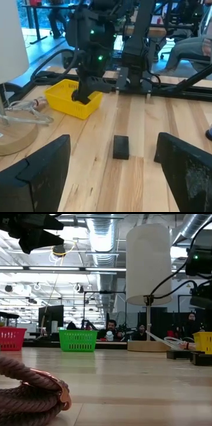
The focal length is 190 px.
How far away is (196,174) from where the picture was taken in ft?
0.24

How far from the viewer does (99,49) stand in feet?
1.42

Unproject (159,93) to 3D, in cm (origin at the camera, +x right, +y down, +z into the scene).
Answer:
(18.6, -4.4, 66.7)

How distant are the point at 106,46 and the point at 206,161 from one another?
1.302 ft

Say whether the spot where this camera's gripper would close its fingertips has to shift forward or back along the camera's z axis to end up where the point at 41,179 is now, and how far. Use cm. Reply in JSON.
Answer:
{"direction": "back", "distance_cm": 4.6}

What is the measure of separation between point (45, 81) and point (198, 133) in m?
0.55

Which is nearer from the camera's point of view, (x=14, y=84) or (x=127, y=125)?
(x=127, y=125)

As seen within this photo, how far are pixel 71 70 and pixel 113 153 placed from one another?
523 mm

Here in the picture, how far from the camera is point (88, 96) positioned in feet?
1.92

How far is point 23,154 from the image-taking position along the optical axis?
42.2cm

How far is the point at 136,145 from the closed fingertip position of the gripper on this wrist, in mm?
363

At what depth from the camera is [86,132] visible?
0.49 m

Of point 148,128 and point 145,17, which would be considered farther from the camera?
point 145,17

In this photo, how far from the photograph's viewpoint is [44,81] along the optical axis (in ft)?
2.38

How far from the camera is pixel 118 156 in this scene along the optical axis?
16.44 inches

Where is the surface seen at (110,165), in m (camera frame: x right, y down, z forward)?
(0.009, 0.126, 0.406)

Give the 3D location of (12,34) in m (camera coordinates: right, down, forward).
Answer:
(-0.169, -0.129, 0.336)

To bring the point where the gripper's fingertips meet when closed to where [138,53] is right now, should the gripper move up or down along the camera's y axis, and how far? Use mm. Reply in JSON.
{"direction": "up", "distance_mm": 182}

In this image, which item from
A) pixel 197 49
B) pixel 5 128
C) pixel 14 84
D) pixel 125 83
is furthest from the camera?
pixel 197 49

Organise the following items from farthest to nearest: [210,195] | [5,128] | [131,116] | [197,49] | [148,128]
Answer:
[197,49], [131,116], [148,128], [5,128], [210,195]

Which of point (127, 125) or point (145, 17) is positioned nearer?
point (127, 125)

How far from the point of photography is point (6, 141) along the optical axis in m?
0.41

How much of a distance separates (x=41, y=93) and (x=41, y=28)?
4.69 meters

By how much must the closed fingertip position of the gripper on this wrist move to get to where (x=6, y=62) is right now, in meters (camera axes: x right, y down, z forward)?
(-0.186, -0.098, 0.226)

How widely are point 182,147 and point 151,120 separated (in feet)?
1.55

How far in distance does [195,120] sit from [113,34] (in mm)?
337

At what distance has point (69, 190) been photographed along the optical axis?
1.148 feet
